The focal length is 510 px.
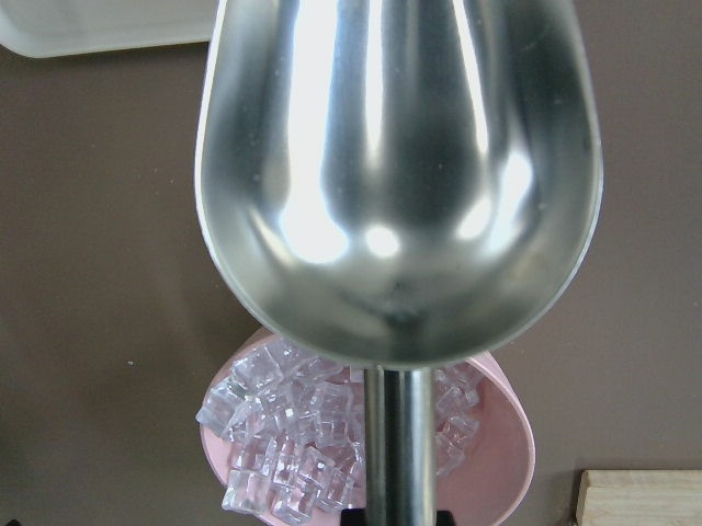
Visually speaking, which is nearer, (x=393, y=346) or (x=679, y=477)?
(x=393, y=346)

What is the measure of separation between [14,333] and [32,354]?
0.023 meters

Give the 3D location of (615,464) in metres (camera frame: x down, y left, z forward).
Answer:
(0.164, -0.213, 0.409)

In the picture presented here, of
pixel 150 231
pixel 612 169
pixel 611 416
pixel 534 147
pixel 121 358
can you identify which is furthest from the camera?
pixel 121 358

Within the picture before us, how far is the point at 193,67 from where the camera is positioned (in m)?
0.298

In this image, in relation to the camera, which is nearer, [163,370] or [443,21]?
[443,21]

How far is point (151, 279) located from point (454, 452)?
252 mm

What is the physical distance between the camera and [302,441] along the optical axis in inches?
13.85

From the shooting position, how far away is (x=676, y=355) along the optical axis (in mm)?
352

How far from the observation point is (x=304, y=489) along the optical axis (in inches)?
13.85

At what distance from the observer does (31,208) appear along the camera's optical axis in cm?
36.1

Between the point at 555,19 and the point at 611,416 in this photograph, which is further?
the point at 611,416

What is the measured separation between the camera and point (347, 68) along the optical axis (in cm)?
13.7

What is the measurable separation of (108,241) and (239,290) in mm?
286

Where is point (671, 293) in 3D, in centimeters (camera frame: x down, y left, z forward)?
(2.1, -20.8, 32.9)

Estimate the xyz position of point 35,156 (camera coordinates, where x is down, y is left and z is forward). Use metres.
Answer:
(-0.071, 0.213, 0.340)

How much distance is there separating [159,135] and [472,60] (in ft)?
0.800

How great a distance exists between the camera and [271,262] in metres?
0.128

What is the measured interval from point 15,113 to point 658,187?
1.317 ft

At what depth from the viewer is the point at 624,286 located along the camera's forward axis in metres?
0.331

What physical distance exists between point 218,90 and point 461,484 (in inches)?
12.30

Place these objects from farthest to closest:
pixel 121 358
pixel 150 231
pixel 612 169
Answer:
pixel 121 358
pixel 150 231
pixel 612 169

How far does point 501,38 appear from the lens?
132 millimetres
